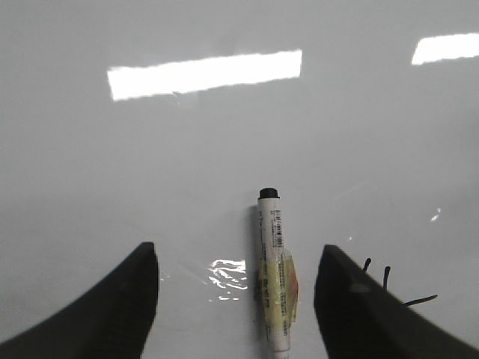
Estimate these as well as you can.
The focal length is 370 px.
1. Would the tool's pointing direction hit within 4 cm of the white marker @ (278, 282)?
no
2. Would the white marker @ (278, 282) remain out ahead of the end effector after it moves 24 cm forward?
no
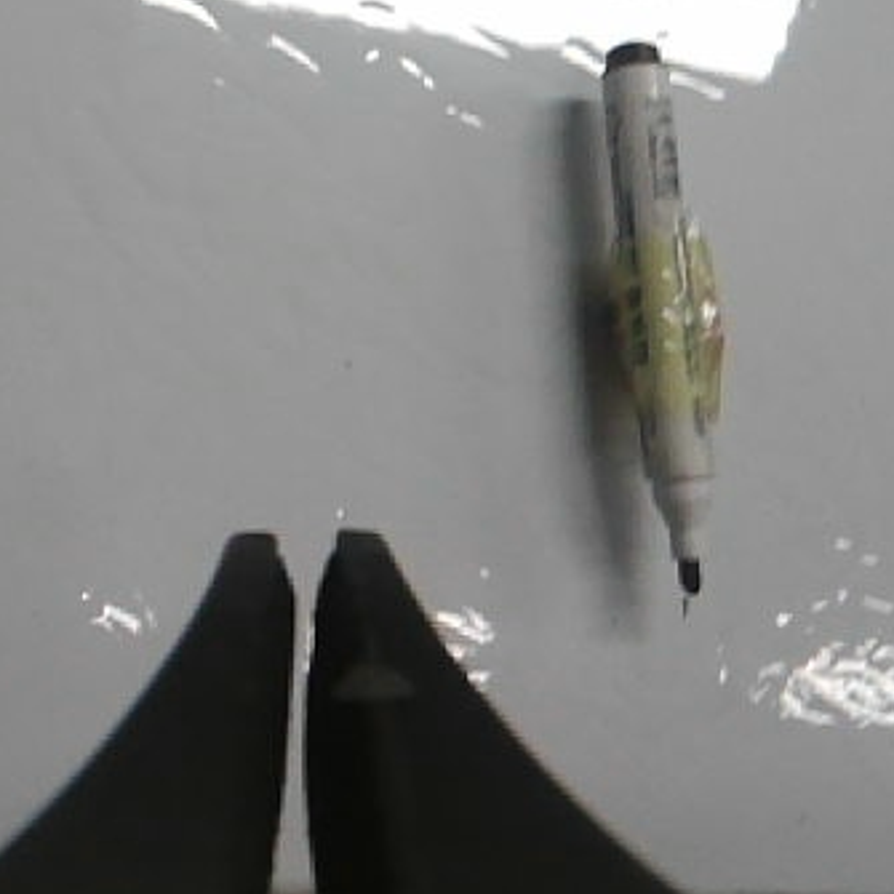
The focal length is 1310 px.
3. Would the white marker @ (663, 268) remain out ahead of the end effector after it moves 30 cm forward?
no
